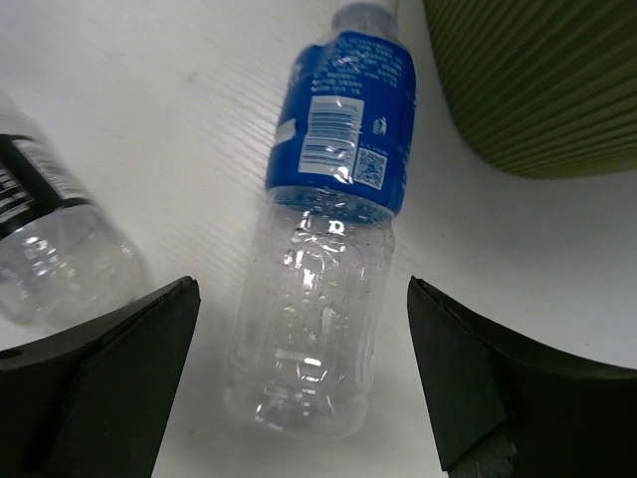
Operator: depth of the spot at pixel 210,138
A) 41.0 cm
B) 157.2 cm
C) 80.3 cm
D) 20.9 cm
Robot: D) 20.9 cm
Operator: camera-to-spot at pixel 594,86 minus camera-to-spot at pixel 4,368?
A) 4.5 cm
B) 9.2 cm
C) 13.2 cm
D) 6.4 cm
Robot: D) 6.4 cm
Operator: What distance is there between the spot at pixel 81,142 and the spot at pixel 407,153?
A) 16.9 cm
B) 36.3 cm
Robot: A) 16.9 cm
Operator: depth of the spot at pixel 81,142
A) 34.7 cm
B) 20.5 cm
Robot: B) 20.5 cm
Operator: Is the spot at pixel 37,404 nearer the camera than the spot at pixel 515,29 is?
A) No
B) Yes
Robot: B) Yes
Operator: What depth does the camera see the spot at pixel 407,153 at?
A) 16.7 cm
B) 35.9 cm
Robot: A) 16.7 cm
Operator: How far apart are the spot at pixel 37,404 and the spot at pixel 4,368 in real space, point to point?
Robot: 0.8 cm
